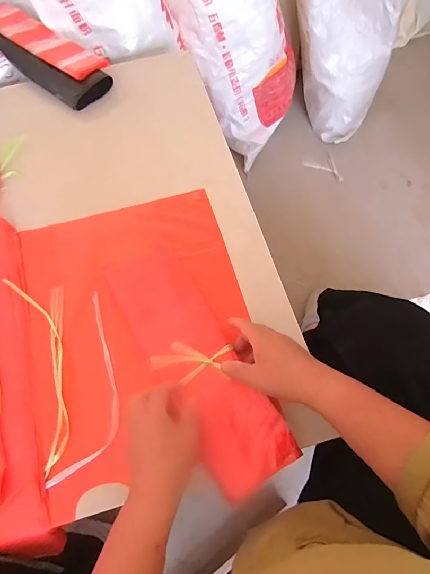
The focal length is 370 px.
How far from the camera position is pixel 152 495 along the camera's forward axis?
35.1 cm

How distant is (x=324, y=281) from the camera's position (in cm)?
100.5

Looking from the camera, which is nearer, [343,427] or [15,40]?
[343,427]

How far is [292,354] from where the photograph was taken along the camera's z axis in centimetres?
42.3

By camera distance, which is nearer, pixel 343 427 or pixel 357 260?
pixel 343 427

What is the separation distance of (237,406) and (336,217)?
0.810 meters

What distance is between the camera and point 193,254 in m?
0.552

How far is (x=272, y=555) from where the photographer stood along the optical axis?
1.195ft

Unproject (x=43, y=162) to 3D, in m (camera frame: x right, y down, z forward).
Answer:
(-0.309, -0.224, 0.660)

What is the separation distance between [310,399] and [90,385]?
29.6 cm

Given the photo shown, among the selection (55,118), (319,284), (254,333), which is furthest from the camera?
(319,284)

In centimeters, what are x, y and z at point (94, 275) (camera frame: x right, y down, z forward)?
(-18.3, -1.7, 55.4)

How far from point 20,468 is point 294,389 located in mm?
356

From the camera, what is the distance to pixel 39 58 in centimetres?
67.8

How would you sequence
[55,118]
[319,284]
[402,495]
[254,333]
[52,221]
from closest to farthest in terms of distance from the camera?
[402,495] → [254,333] → [52,221] → [55,118] → [319,284]

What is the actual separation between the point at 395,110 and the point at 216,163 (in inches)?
36.79

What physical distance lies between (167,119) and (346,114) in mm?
681

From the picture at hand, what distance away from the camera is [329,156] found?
1181 millimetres

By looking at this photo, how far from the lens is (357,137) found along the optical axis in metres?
1.196

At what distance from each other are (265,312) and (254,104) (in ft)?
2.433

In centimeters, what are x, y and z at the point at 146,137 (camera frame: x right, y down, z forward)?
(-13.1, -28.5, 70.3)

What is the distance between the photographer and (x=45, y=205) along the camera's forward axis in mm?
630

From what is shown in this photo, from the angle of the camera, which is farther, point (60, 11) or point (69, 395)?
point (60, 11)
